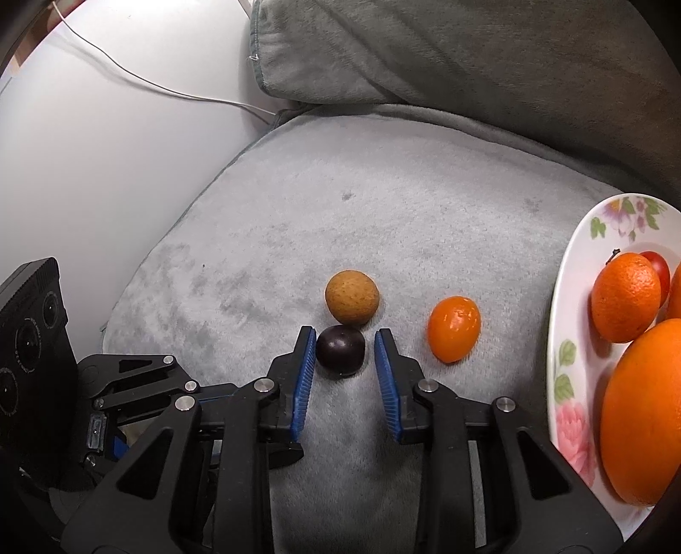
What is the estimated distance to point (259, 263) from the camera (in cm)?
18.8

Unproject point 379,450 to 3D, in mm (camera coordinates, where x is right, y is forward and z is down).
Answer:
(17, 94, 80)

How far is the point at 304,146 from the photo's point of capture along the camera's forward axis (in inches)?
10.40

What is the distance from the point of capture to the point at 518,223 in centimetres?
12.7

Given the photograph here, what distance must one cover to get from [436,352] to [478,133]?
0.19 m

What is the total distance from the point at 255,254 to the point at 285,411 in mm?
145

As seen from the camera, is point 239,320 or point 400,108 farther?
point 400,108

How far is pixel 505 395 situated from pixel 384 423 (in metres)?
0.06

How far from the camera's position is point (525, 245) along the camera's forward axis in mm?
118

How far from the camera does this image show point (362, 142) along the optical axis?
226mm

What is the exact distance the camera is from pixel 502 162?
0.15 meters

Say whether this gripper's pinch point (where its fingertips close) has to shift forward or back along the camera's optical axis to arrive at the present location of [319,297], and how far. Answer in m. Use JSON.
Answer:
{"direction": "forward", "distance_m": 0.023}

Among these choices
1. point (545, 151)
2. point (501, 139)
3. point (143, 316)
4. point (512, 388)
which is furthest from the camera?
point (143, 316)

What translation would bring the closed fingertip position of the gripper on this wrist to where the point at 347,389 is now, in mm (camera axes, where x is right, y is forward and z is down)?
(1, -13, 21)

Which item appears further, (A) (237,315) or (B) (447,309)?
(A) (237,315)

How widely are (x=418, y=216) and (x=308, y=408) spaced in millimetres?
127

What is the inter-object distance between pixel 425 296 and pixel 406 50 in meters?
0.20

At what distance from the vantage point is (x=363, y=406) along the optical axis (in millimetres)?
109

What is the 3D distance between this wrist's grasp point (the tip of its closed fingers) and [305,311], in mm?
33

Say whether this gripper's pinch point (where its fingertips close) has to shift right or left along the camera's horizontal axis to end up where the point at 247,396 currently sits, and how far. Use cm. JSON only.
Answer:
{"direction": "left", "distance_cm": 3.1}

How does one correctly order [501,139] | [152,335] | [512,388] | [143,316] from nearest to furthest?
[512,388] < [501,139] < [152,335] < [143,316]

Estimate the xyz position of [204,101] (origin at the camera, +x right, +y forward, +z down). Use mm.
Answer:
(-183, 262, -223)

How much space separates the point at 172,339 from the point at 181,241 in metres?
0.13

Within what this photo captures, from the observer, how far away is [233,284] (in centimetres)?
18.4

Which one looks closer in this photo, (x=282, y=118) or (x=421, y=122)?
(x=421, y=122)

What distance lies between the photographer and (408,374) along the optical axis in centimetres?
8.6

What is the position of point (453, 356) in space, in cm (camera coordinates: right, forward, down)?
(4.6, 9.8, 3.7)
